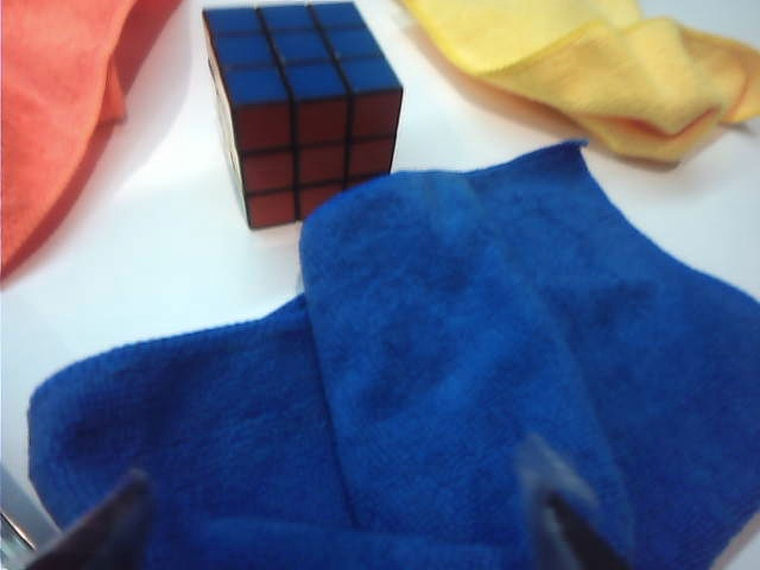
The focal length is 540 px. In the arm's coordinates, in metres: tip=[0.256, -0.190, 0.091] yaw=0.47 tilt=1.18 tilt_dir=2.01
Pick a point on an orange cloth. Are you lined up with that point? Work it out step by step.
Orange cloth: pixel (59, 107)
Where the gripper would land if lowered vertically: (334, 549)
Gap right in the picture ≈ -0.120 m
Gap up in the picture ≈ 0.157 m
Picture right, in the arm's axes = (cos(yaw), sin(yaw)) = (cos(0.47), sin(0.47)) = (0.892, 0.453)
Picture up, in the arm's axes = (-sin(yaw), cos(yaw)) = (-0.453, 0.892)
Move = gap right × picture right + gap up × picture up = -0.120 × (0.892, 0.453) + 0.157 × (-0.453, 0.892) = (-0.178, 0.086) m
New position = tip + move = (0.256, -0.190) + (-0.178, 0.086) = (0.078, -0.104) m
Distance to move = √((-0.178)² + 0.086²) = 0.198 m
Lined up (within 0.02 m)? 0.198 ≥ 0.02, so no
